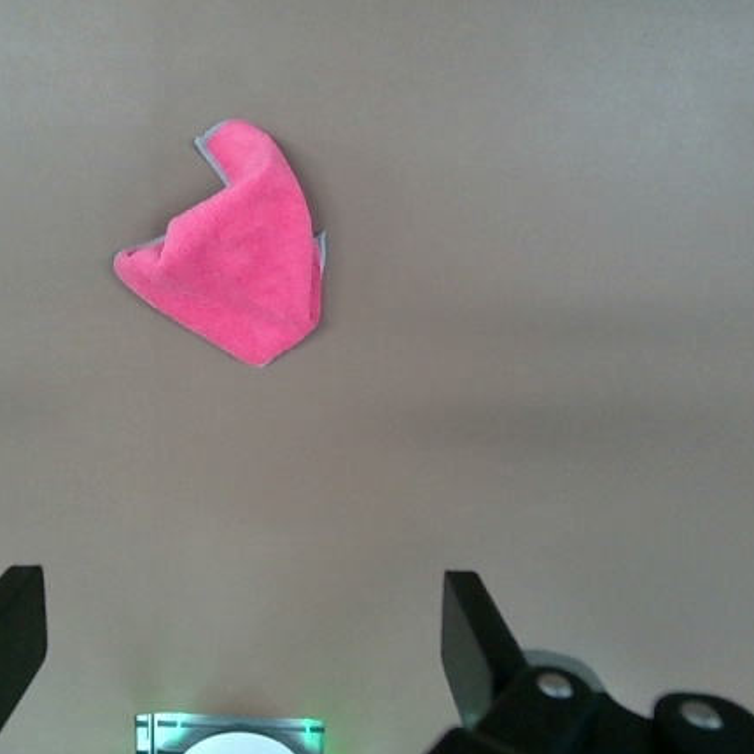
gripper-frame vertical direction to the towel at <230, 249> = up
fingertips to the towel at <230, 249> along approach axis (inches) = 14.9
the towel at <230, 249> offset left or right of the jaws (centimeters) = 3.6 to the left
